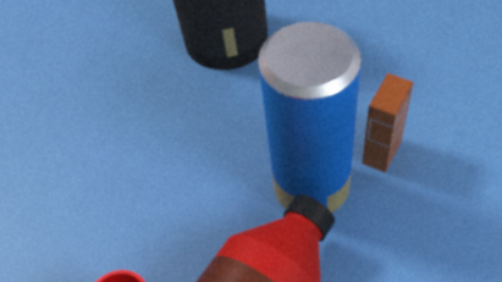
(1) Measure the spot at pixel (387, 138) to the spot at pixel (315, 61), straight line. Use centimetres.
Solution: 10.6
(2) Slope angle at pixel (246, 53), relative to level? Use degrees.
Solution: 89
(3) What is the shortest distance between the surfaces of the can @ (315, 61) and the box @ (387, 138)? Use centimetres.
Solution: 1.5
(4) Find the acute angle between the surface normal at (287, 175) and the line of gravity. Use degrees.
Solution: 90
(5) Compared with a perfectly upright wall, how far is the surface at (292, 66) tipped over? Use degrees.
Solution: 90
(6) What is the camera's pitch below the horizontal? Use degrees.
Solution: 54
